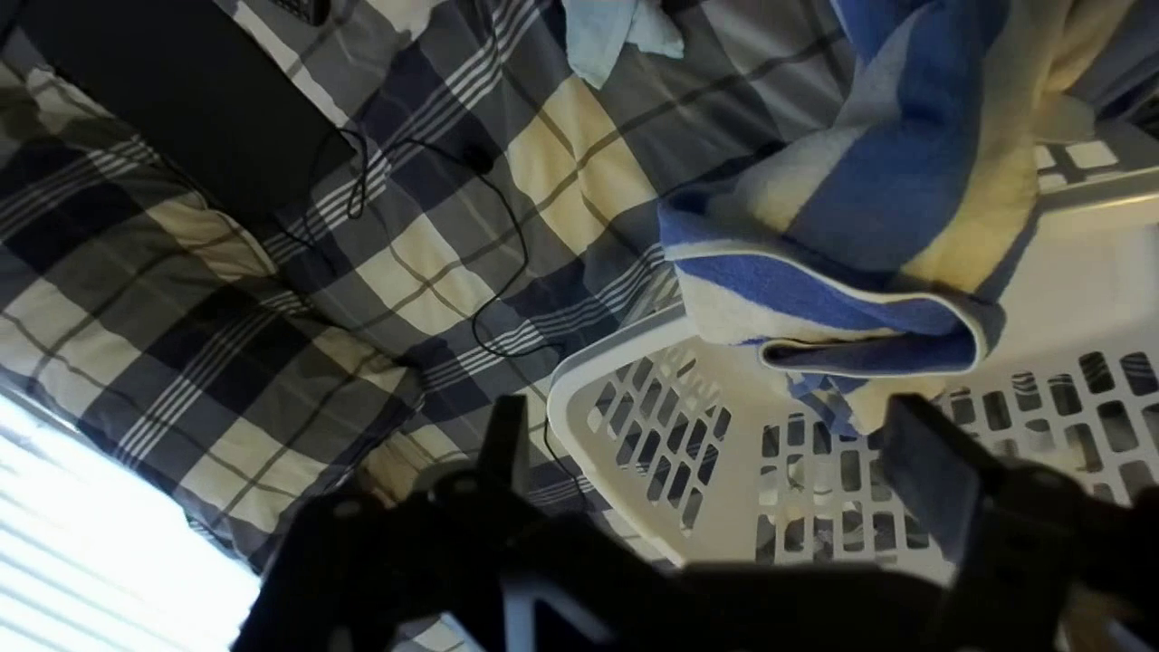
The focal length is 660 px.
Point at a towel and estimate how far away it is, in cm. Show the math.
Pixel: (593, 52)
Opposite edges: (566, 44), (683, 44)
Apparent size = 683 − 566 = 117 px
Physical size ≈ 10.8 cm
Depth = focal length × physical size / apparent size = 660 × 10.8 / 117 = 60.9 cm
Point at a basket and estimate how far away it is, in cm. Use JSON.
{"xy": [710, 458], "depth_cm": 84.5}
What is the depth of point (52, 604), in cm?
121.3
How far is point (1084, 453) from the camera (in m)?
0.656
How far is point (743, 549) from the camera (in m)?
0.789
